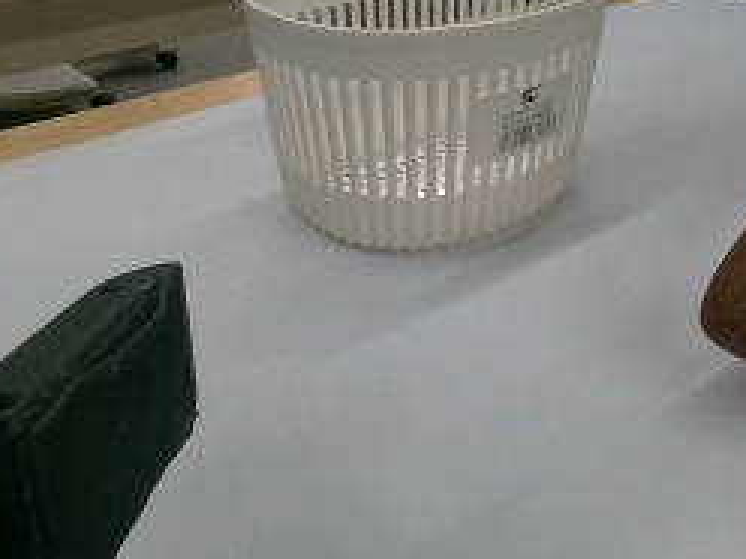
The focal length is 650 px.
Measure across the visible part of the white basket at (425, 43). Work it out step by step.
Actual size ≈ 13.9 cm
Opposite edges: (250, 37), (583, 105)
Apparent size = sqrt((583 - 250)^2 + (105 - 37)^2) = 340 px
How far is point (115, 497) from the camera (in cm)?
7.2
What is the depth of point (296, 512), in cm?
18.8
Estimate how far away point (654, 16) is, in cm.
53.4
